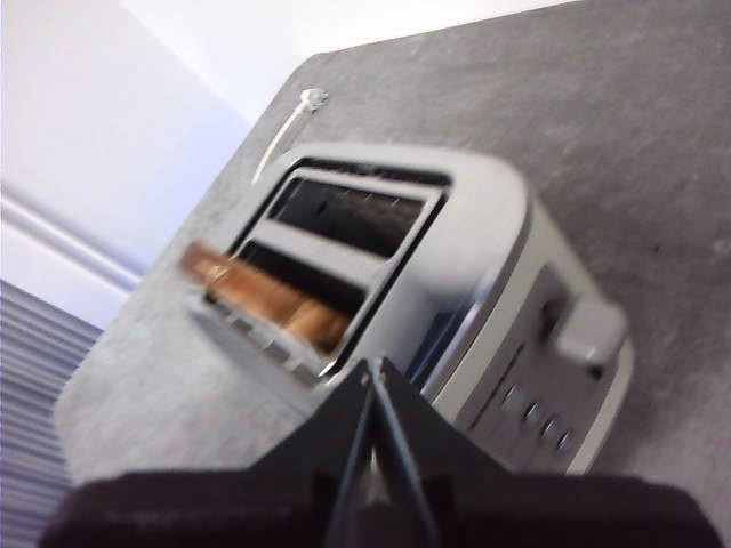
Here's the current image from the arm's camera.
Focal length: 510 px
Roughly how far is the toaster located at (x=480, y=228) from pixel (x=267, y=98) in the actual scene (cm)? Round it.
110cm
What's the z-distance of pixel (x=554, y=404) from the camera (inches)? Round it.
Somewhere near 10in.
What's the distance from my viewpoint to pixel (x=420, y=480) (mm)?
76mm from the camera.
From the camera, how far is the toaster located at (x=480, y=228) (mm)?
222mm.
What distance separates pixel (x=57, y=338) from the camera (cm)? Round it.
Depth: 134cm.
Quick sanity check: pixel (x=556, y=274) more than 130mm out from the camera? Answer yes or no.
Yes.
